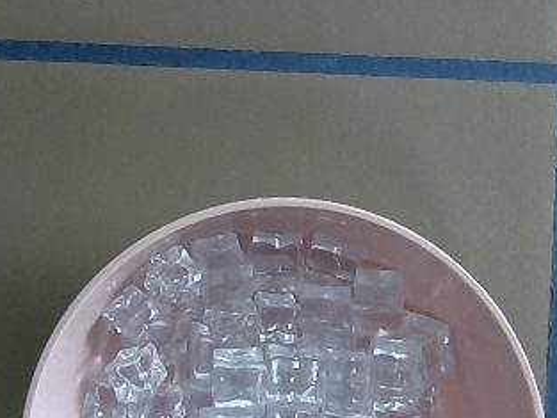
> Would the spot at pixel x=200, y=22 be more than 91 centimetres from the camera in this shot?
no
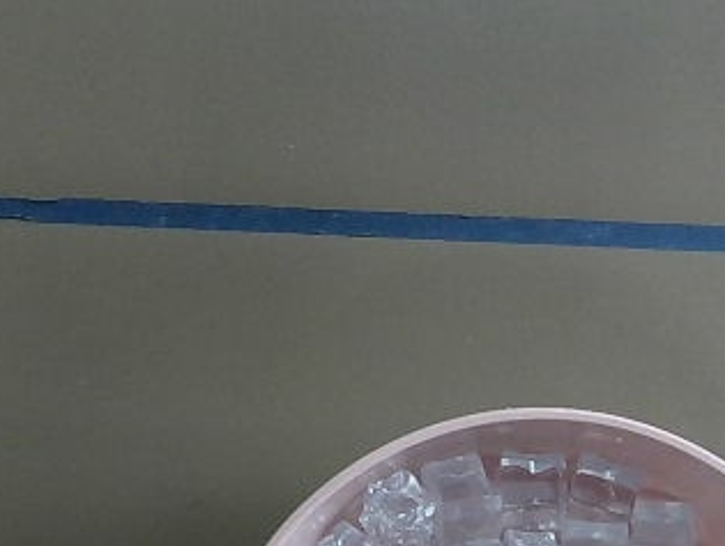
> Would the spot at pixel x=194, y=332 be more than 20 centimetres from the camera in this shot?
yes
